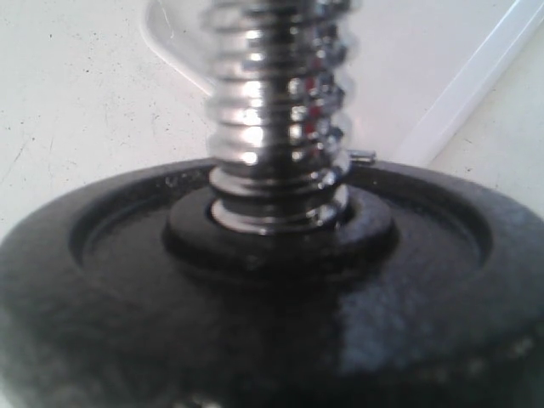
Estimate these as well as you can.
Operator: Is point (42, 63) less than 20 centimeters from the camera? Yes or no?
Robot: no
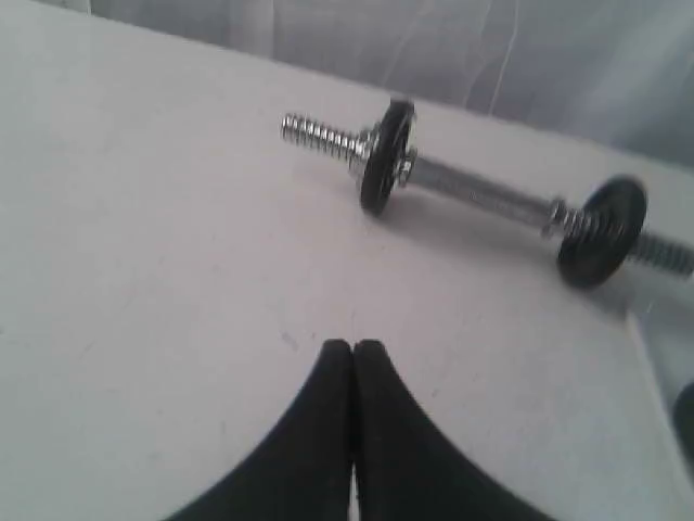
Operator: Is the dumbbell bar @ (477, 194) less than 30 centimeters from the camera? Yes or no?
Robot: no
